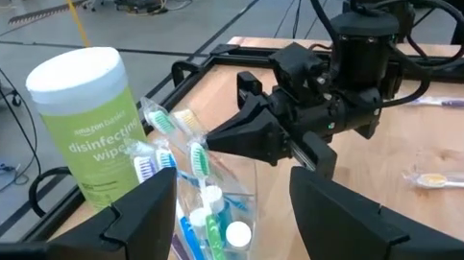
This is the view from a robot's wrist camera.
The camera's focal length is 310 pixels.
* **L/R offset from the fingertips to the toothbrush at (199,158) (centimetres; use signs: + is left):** 1.4
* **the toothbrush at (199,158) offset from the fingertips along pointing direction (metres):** 0.139
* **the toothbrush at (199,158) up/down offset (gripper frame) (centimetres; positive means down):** 6.2
